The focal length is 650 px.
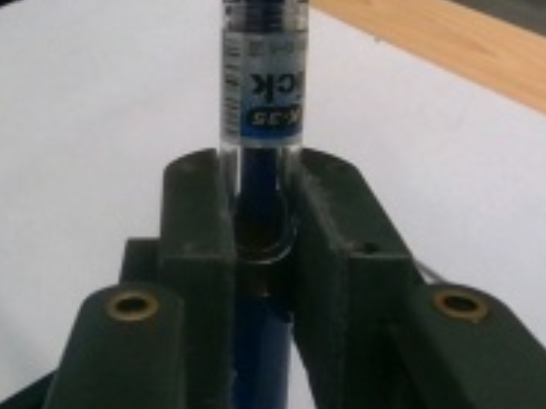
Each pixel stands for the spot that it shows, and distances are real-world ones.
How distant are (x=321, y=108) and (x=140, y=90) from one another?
96 millimetres

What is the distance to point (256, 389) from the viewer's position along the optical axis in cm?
10.4

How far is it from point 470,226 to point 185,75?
0.167 m

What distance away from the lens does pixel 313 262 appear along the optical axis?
88 millimetres

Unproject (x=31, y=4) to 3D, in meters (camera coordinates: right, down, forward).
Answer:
(-0.159, -0.132, 0.403)

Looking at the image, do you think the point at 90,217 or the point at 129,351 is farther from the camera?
the point at 90,217

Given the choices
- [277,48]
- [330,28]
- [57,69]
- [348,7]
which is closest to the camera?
[277,48]

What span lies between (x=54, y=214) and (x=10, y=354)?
6.9cm

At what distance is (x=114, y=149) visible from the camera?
0.992 ft

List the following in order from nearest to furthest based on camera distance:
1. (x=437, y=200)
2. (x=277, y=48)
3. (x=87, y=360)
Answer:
(x=87, y=360)
(x=277, y=48)
(x=437, y=200)

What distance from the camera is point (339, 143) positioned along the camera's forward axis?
0.307 metres

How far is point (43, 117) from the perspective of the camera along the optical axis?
32.0 cm

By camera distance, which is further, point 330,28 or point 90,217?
point 330,28

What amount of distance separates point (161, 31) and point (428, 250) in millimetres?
212

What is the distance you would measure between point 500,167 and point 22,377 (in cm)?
21.6

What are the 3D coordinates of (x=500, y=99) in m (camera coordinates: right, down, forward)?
(0.112, -0.053, 0.333)

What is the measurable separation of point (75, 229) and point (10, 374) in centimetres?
6.9

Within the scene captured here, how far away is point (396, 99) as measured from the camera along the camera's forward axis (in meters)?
0.333

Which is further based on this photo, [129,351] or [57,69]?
[57,69]

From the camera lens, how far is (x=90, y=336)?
0.212ft

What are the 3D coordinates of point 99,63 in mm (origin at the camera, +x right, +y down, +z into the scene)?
(-99, -80, 355)

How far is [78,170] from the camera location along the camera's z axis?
0.958 ft

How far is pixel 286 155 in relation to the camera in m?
0.094
